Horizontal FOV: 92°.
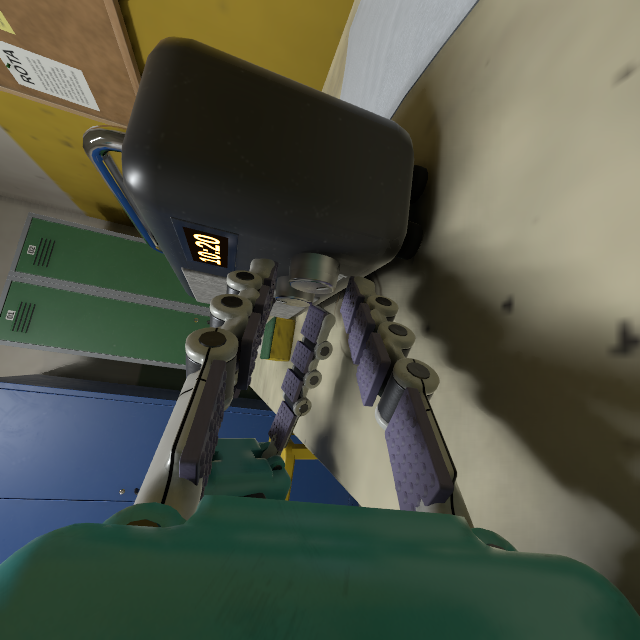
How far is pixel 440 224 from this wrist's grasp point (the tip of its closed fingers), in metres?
0.081

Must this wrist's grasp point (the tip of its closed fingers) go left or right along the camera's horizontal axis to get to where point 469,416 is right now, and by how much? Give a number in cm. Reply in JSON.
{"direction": "right", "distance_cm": 6.2}

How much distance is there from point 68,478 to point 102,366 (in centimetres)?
64.9

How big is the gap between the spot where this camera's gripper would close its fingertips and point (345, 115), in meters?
0.096

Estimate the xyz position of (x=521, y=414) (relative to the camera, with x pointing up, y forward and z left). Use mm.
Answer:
(-31, 99, -65)

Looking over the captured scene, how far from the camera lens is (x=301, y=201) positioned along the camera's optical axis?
0.467ft

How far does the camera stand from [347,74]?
1.484 ft

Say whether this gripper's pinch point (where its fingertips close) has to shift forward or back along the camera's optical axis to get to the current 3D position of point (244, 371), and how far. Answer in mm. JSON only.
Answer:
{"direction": "back", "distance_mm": 47}

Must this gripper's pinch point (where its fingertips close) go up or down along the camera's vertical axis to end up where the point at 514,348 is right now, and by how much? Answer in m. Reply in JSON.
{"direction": "down", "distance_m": 0.018}

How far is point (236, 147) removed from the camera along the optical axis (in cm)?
13.5

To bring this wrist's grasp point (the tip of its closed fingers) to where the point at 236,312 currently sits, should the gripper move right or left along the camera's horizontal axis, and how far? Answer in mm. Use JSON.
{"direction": "left", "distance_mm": 25}

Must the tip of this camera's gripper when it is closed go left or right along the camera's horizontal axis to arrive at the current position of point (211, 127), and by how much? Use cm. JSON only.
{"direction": "left", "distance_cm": 4.3}

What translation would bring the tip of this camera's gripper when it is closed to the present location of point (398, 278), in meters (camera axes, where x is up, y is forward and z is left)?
(0.018, 0.044, -0.054)

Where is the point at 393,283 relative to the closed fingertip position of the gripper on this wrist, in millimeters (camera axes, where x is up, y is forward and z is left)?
(16, 49, -52)

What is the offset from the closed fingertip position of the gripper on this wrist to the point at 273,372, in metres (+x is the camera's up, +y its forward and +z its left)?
(-0.109, 0.445, 0.086)

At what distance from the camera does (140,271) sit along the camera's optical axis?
4.884ft

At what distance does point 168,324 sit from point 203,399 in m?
1.592

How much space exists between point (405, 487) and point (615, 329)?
6.8 cm

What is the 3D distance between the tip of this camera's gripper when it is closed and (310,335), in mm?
77

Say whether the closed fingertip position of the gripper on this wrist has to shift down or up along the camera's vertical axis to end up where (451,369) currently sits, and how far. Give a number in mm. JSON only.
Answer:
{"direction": "down", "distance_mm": 29}
